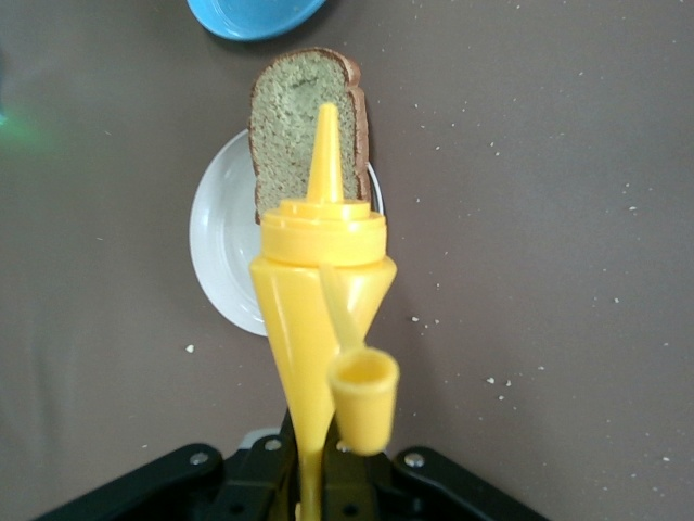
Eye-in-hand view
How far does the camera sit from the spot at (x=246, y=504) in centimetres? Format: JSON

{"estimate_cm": 9}

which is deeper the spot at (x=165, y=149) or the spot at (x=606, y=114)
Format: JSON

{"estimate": "spot at (x=165, y=149)"}

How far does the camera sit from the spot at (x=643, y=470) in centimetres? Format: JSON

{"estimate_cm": 28}

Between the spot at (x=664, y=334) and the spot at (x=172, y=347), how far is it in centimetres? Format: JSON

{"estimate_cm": 43}

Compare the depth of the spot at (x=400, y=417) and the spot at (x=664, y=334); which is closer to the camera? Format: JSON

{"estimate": "spot at (x=664, y=334)"}

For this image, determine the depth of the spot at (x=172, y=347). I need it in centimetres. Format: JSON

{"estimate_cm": 44}

